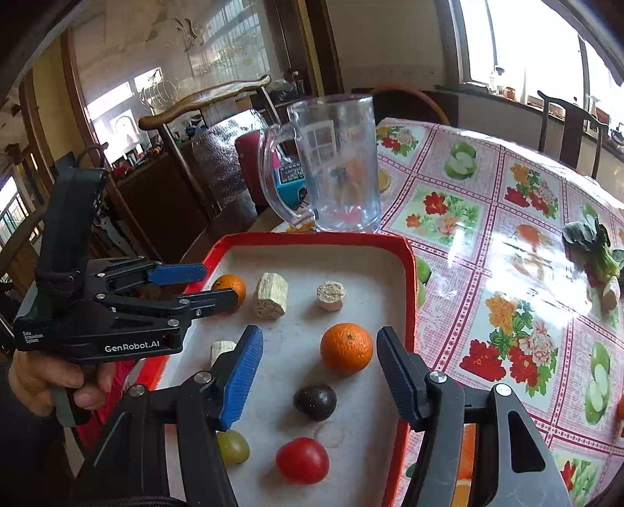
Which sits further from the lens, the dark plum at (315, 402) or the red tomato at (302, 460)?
the dark plum

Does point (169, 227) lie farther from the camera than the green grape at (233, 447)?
yes

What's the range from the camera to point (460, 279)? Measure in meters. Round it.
0.20 meters

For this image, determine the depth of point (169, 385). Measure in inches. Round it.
7 inches

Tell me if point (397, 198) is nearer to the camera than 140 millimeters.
no

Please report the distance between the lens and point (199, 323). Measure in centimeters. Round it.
22 centimeters

